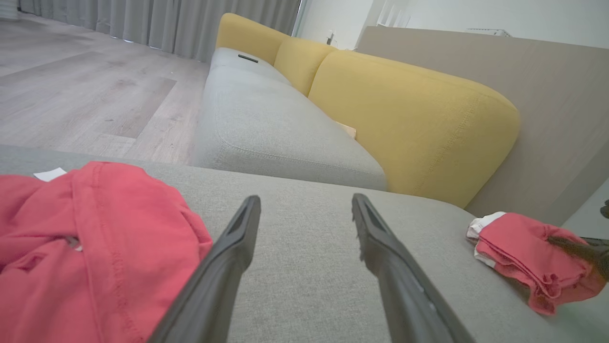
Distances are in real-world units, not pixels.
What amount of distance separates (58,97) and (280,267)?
1.535 meters

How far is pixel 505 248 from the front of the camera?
1.152ft

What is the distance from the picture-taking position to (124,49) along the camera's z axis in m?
2.287

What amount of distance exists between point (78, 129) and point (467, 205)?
1.560 m

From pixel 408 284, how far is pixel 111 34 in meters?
3.911

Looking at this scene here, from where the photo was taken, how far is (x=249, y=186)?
33.7 centimetres

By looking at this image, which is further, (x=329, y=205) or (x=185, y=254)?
(x=329, y=205)

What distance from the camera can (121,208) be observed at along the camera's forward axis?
163mm

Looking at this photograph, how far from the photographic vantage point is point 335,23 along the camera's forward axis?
6.729ft

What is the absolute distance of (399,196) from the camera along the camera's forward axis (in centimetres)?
51.9

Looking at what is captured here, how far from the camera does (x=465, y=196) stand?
2.594ft

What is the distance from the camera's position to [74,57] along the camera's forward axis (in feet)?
5.235

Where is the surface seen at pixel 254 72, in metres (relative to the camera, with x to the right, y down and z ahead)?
(-0.289, -0.634, 1.331)

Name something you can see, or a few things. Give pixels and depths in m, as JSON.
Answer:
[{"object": "yellow cushions", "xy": [409, 118], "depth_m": 0.765}, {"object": "garment", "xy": [523, 253], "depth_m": 0.342}]

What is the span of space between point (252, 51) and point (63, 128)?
2013mm

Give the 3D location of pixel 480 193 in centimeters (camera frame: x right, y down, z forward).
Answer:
(63.0, 4.1, 82.0)

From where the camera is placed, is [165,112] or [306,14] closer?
[165,112]

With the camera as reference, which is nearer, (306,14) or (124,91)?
(124,91)
